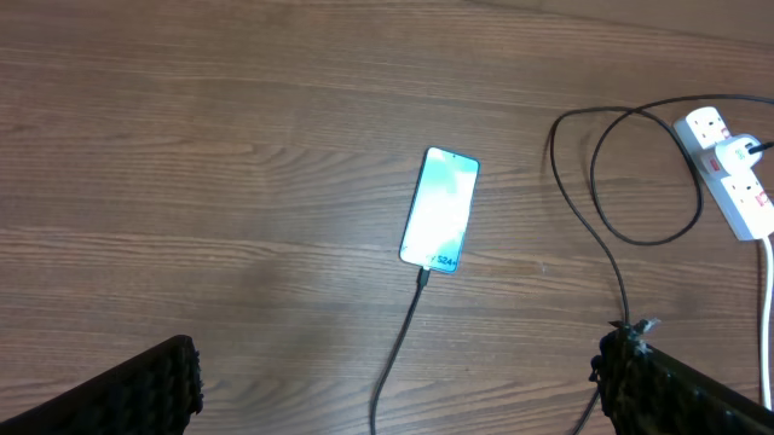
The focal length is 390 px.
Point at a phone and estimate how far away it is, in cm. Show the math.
Location: (433, 236)
Edges: (426, 267), (453, 154)
Apparent span = sqrt((453 - 426)^2 + (267 - 154)^2) = 116 px
Real span: about 15.5 cm
Depth = focal length * real span / apparent span = 390 * 15.5 / 116 = 52.1 cm
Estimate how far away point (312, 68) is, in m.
0.530
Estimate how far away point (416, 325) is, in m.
0.492
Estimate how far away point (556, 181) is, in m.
0.555
